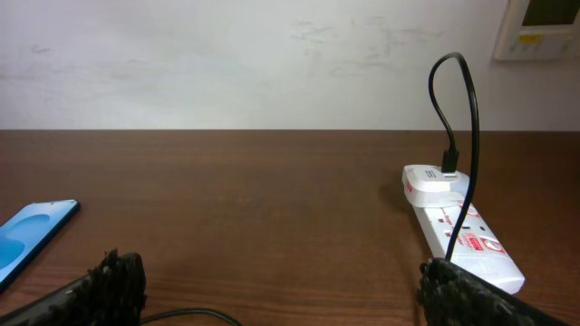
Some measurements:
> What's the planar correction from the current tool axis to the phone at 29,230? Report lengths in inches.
It's 12.6 inches left and 6.1 inches down.
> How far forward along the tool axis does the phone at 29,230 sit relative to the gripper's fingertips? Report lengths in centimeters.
21.7 centimeters in the pointing direction.
